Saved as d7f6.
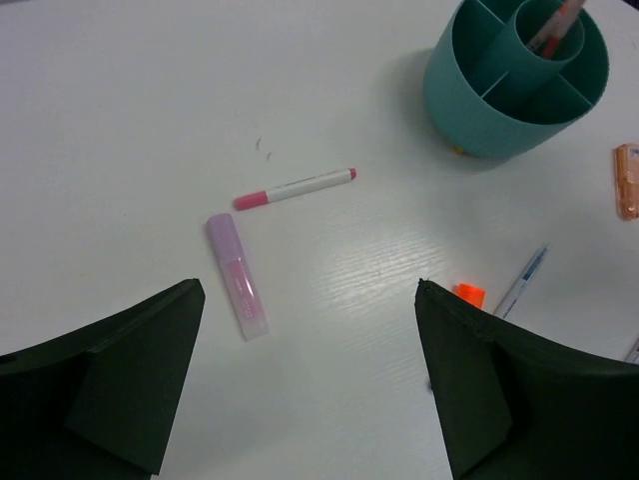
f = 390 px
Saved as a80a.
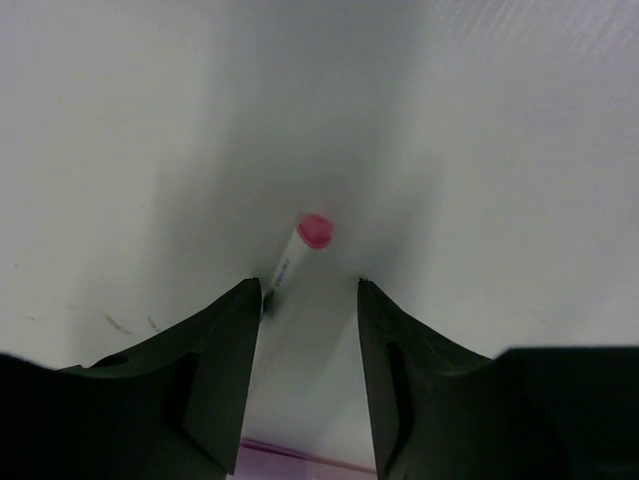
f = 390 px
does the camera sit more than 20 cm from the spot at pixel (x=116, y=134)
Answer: no
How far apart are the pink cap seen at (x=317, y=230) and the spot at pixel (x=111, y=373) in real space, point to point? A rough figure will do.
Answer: 9 cm
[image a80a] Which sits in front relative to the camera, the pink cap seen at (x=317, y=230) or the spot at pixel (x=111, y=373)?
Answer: the spot at pixel (x=111, y=373)
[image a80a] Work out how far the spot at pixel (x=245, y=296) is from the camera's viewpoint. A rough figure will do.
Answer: 13 cm
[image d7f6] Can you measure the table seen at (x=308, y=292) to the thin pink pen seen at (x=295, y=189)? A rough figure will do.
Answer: 10 cm
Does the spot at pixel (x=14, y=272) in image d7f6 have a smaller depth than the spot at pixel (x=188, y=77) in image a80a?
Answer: no
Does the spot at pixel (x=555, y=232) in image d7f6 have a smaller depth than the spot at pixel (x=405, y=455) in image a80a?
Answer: no
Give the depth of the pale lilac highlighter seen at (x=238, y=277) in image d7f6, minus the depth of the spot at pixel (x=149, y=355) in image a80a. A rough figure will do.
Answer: 28 cm
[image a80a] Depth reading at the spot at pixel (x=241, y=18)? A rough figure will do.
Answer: 11 cm
